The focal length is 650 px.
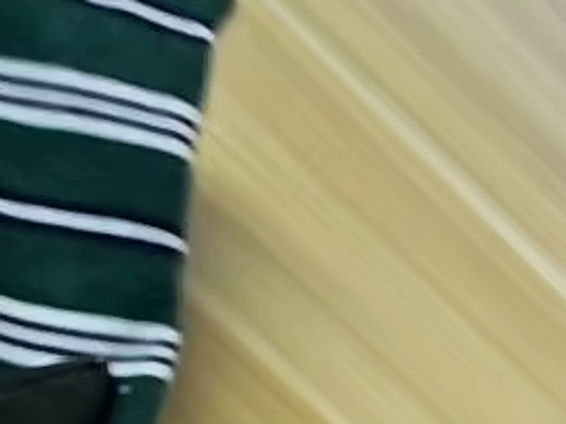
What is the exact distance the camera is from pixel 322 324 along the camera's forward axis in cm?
15.4

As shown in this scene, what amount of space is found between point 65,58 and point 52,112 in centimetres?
1.3

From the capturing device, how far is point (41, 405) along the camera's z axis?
76 millimetres

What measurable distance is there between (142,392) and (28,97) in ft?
0.205

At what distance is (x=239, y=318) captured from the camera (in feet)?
0.463

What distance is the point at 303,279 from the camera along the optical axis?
0.162 m

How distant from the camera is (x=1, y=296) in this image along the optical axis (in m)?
0.104

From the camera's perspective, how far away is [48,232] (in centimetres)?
11.4

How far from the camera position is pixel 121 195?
0.121 m

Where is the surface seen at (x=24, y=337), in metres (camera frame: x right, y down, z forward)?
(-0.037, 0.019, 0.099)

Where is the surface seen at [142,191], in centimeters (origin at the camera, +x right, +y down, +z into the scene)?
(-2.5, -0.3, 12.3)

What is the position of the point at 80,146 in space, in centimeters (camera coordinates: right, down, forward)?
(-3.5, -1.1, 12.4)

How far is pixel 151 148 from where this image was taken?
0.422 ft

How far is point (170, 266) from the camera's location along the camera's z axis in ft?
0.384

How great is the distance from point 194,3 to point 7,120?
49 mm
